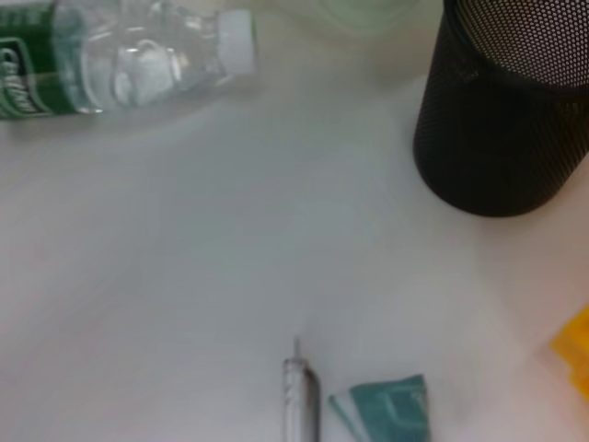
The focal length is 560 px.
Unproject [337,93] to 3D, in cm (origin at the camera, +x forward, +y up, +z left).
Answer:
(31.9, 7.4, -2.1)

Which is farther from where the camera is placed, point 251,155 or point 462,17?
point 251,155

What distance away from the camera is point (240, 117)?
1.039ft

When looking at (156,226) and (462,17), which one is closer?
(462,17)

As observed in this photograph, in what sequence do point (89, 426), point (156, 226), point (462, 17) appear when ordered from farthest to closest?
point (156, 226) > point (89, 426) > point (462, 17)

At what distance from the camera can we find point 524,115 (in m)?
0.210

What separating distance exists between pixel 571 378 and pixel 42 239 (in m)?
0.257

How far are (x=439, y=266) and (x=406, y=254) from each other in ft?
0.054

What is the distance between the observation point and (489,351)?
0.252 m

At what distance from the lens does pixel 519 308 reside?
0.850ft

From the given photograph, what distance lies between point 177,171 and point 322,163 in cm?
7.9

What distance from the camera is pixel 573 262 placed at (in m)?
0.267

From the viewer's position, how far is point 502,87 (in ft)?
0.660

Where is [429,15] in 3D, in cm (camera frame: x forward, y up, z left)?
(33.5, 12.4, -7.7)

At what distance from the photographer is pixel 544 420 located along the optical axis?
238mm

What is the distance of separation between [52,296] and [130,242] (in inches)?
1.75

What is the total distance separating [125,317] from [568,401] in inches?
8.00

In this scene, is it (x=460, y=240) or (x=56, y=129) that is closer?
(x=460, y=240)

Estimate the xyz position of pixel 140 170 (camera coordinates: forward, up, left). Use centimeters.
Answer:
(30.6, 2.8, 8.8)

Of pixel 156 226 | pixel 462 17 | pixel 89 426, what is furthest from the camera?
pixel 156 226

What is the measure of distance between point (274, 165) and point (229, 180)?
0.026m

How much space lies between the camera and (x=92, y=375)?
0.850ft

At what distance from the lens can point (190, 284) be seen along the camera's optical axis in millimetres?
275
